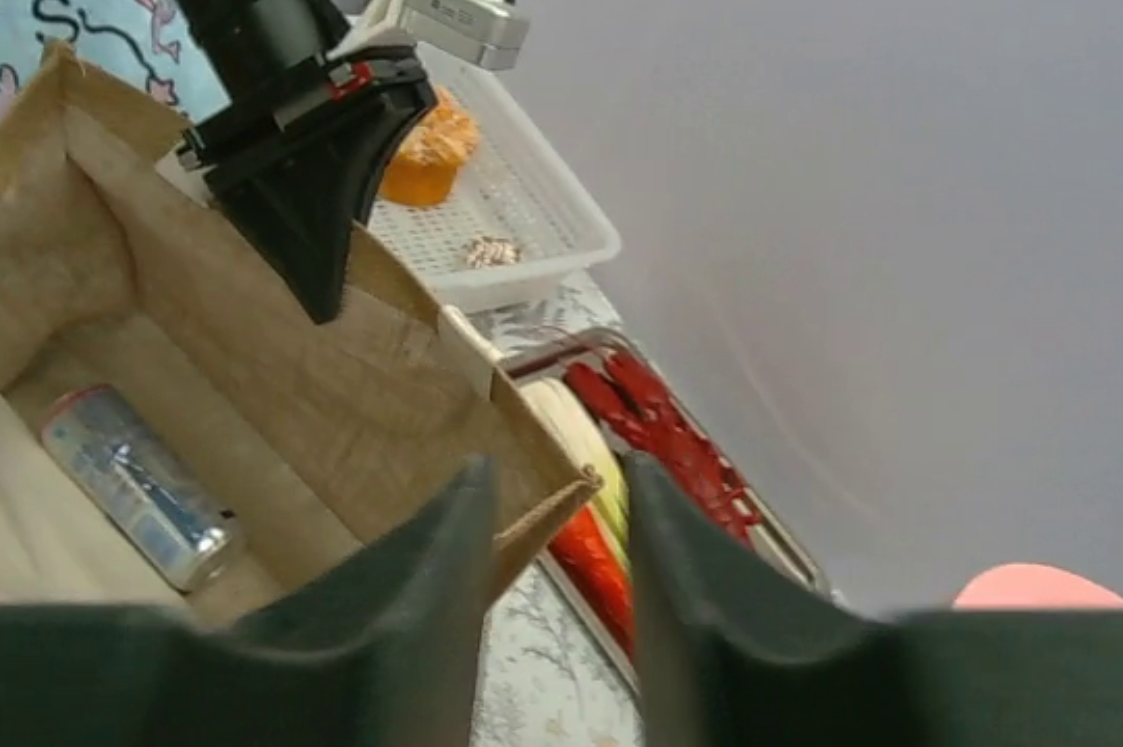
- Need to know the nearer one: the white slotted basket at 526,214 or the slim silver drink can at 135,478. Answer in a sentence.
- That's the slim silver drink can.
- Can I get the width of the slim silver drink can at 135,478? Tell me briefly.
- Roughly 4.9 cm.
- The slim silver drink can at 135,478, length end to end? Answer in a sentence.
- It's about 13.9 cm long.
